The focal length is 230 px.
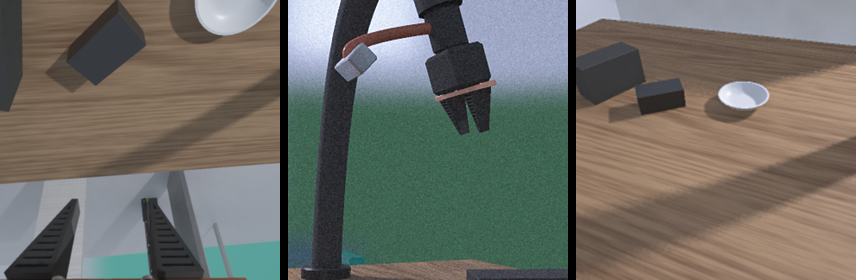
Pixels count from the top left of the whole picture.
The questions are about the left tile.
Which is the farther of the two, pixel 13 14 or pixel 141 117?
pixel 141 117

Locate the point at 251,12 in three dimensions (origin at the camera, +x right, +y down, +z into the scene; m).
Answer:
(0.127, -0.146, 0.266)

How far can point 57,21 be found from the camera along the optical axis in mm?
262

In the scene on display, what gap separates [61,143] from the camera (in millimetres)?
428

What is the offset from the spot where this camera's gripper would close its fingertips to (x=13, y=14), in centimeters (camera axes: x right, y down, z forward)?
(-10.6, -16.2, 7.8)

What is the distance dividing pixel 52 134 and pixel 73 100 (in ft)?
0.31

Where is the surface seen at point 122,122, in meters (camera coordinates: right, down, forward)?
(-0.030, -0.031, 0.401)

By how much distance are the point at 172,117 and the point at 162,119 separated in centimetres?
1.7

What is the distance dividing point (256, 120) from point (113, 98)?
0.27m

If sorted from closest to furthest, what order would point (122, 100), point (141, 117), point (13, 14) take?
point (13, 14), point (122, 100), point (141, 117)

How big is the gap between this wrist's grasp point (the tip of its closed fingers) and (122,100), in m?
0.24

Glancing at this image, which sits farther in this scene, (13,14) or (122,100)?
(122,100)

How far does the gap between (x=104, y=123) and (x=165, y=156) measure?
0.16m

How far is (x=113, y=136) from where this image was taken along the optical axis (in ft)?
1.41

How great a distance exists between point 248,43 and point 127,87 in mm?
173

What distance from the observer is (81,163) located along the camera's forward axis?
48.6 cm

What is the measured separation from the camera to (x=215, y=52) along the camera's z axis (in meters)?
0.31

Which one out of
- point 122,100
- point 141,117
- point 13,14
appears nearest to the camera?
point 13,14

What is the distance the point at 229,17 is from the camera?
0.27 meters

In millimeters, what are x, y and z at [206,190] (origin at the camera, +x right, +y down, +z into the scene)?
(705, 533, 2448)

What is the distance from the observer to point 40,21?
260 millimetres

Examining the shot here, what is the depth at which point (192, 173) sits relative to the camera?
2.15 meters

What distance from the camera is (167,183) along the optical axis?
2.25 meters

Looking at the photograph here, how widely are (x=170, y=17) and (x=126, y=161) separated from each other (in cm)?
30.3
